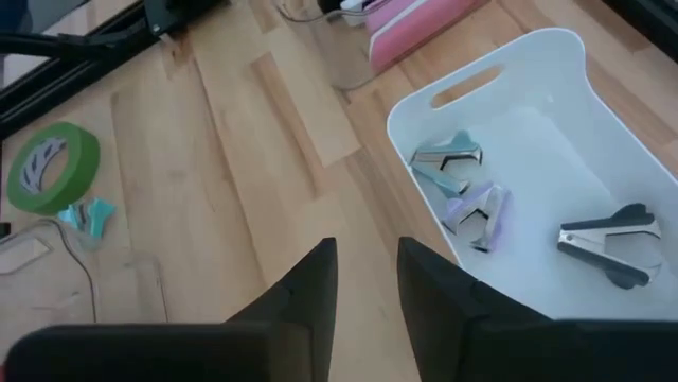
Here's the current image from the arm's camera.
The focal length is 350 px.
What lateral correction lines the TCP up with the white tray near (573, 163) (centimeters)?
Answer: right 17.6 cm
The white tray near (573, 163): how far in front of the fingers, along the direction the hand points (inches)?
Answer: 6.5 in
